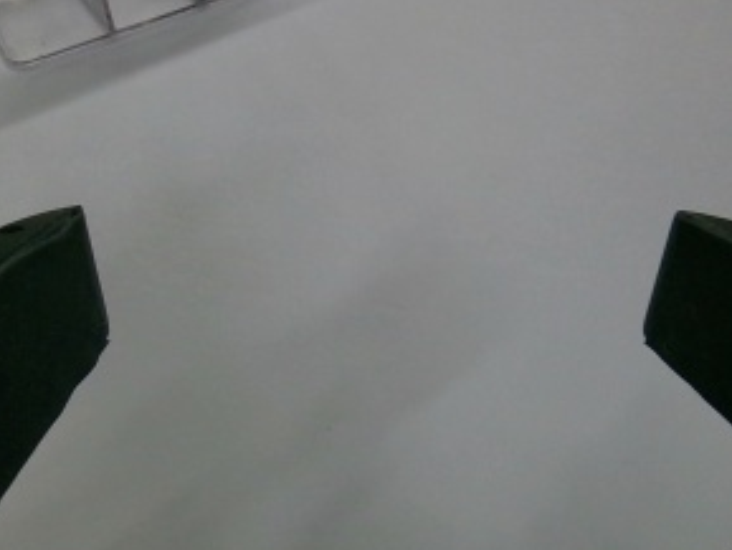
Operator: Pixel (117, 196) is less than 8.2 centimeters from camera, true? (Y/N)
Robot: N
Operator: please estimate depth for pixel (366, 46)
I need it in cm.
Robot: The depth is 25.2 centimeters.
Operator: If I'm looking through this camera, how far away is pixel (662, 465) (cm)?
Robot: It's roughly 17.7 centimeters from the lens.
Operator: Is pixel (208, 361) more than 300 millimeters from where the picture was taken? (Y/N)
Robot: N
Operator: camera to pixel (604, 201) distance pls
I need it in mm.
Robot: Around 229 millimeters.
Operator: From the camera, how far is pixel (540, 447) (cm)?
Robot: The depth is 17.4 centimeters.
